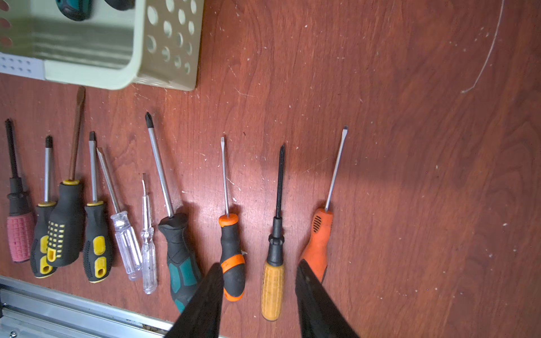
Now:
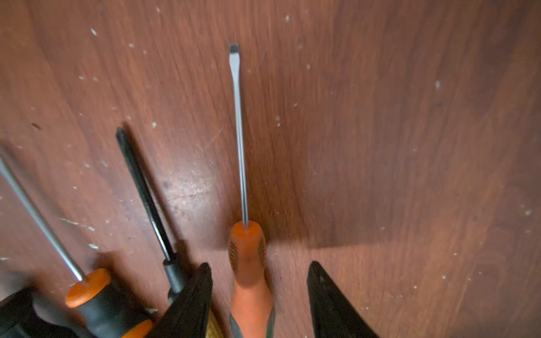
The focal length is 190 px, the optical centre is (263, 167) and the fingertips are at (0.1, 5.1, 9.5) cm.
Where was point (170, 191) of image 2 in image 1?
[289, 181]
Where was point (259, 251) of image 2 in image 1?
[329, 225]
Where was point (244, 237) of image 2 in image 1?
[326, 214]
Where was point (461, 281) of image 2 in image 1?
[448, 296]
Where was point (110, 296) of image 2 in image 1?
[236, 230]
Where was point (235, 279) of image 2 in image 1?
[313, 237]
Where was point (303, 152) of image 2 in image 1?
[364, 180]
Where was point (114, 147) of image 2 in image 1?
[274, 152]
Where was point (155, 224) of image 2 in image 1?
[279, 195]
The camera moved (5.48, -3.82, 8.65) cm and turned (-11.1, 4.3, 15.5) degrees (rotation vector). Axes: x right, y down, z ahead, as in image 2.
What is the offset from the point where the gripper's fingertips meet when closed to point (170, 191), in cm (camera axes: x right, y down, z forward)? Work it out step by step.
Same point in image 1: (289, 181)
Lens distortion: small
With the camera's turn undone = (289, 181) rotated by (11.1, -4.3, -15.5) degrees = (273, 139)
Disparity in x = 273 − 170 = 103 px
Pixels from centre = 273 − 263 = 10 px
Depth = (focal length × move right − pixels from centre × move ahead) ÷ disparity = (190 × 5.48 − 10 × 8.65) ÷ 103 = (1041.2 − 86.5) ÷ 103 = 954.7 ÷ 103 = 9.3 cm
Right of the camera = (x − centre x) × depth ÷ focal length = (170 − 263) × 9.3 ÷ 190 = -4.6 cm
Down from the camera = (y − centre y) × depth ÷ focal length = (191 − 167) × 9.3 ÷ 190 = 1.2 cm
Offset = (right, down, depth) − fingertips = (-4.6, 1.2, 9.3) − (0.1, 5.1, 9.5) = (-4.7, -3.9, -0.2) cm
Between the fingers? no
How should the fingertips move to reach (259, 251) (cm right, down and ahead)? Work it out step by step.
Same point in image 1: (329, 225)
Lens distortion: small
With the camera's turn undone = (329, 225) rotated by (11.1, -4.3, -15.5) degrees = (319, 170)
Disparity in y = 170 − 251 = -81 px
Pixels from centre = 170 − 167 = 3 px
Depth = (focal length × move down − pixels from centre × move ahead) ÷ disparity = (190 × (-3.82) − 3 × 8.65) ÷ (-81) = (-725.8 − 25.95) ÷ (-81) = -751.75 ÷ (-81) = 9.3 cm
Right of the camera ≈ -0.2 cm
Down from the camera ≈ 3.9 cm
Offset = (right, down, depth) − fingertips = (-0.2, 3.9, 9.3) − (0.1, 5.1, 9.5) = (-0.3, -1.2, -0.2) cm
Between the fingers? maybe
